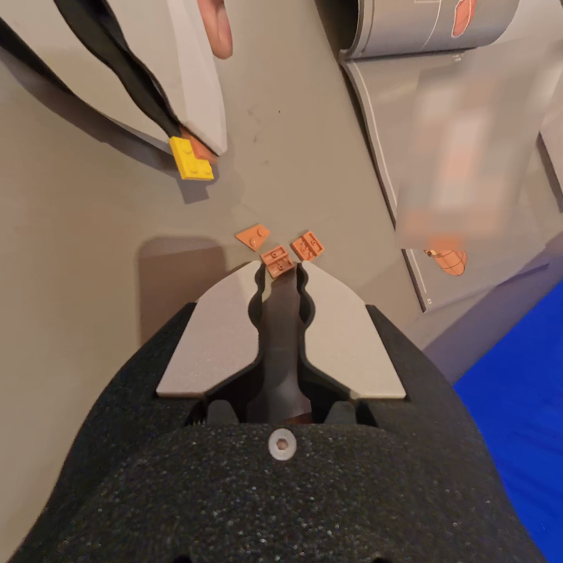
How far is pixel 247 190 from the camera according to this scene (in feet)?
0.496

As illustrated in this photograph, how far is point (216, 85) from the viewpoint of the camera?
9.5 centimetres

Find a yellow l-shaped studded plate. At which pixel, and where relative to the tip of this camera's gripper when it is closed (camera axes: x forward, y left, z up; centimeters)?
(192, 162), offset (-4.3, 3.8, 4.1)

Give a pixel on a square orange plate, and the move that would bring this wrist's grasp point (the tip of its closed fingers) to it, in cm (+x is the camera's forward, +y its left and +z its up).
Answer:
(277, 262), offset (0.4, 0.2, 0.2)

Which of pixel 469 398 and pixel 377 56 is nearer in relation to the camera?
pixel 469 398

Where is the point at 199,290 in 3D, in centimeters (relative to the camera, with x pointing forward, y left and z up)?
(13.9, 4.8, -0.5)

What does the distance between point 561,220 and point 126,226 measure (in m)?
0.335

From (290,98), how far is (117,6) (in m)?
0.113

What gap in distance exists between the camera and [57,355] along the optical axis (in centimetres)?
12.2

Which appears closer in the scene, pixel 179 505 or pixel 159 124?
pixel 179 505

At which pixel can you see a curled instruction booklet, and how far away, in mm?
(425, 26), 158 mm

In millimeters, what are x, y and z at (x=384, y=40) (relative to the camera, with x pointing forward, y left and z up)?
(157, -68, 161)

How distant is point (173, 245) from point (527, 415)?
20.5 centimetres

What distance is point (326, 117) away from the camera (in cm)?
16.8

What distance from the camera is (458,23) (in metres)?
0.163

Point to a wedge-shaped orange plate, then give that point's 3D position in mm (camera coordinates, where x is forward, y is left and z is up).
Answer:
(251,236), at (146, 18, 28)

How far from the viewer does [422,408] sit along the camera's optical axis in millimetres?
61

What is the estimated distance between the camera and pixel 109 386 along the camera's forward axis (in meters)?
0.064

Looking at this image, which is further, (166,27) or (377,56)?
(377,56)

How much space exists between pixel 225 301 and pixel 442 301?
156mm

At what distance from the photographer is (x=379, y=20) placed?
0.484ft
